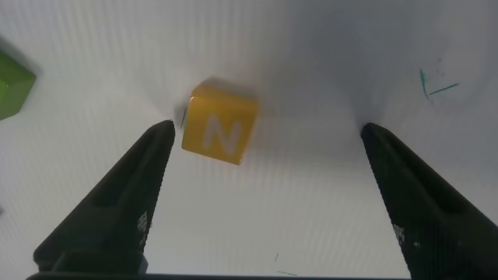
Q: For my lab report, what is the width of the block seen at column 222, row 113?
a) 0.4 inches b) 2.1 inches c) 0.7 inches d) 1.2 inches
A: d)
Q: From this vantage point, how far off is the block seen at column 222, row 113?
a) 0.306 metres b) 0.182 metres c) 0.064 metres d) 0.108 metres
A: d)
